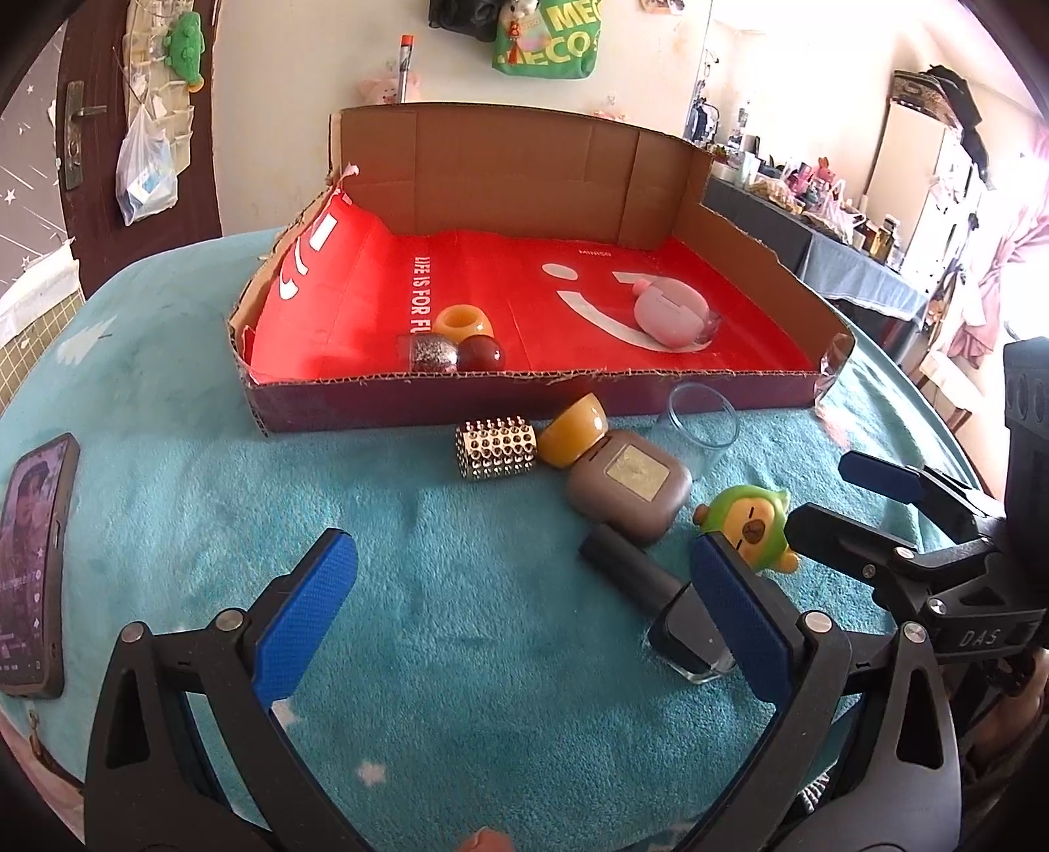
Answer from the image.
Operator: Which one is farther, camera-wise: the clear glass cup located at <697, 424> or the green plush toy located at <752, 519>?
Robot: clear glass cup
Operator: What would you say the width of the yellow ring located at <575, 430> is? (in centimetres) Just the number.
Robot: 1.9
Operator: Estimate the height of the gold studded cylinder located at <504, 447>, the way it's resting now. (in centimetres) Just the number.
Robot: 2.2
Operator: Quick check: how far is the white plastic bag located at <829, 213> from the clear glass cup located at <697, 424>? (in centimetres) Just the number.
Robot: 140.0
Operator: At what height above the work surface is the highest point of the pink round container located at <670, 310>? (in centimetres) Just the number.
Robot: 3.8
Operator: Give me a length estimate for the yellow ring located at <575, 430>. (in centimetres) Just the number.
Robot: 3.4
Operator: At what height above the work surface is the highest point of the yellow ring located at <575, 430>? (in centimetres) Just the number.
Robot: 3.1
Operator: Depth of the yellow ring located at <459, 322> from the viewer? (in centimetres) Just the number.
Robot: 22.6
